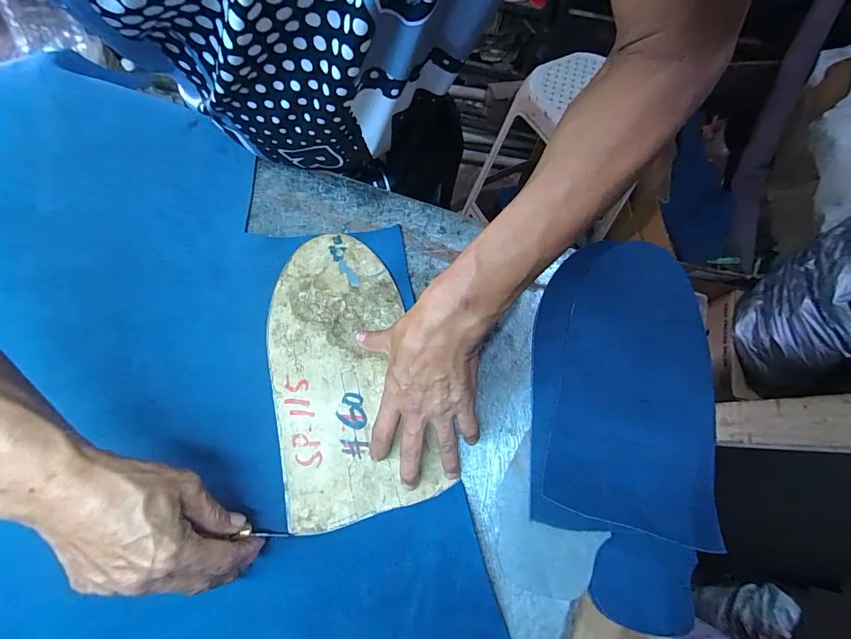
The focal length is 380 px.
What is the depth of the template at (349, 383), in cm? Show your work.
Endpoints: (299, 247), (376, 515)
Actual size ≈ 28.0 cm
Size in the image = √((376 - 299)² + (515 - 247)²) = 279 px
Distance = focal length × actual size / size in the image = 380 × 28.0 / 279 = 38.1 cm
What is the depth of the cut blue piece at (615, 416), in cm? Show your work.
Endpoints: (627, 242), (627, 529)
Actual size ≈ 28.5 cm
Size in the image = 529 - 242 = 287 px
Distance = focal length × actual size / size in the image = 380 × 28.5 / 287 = 37.7 cm
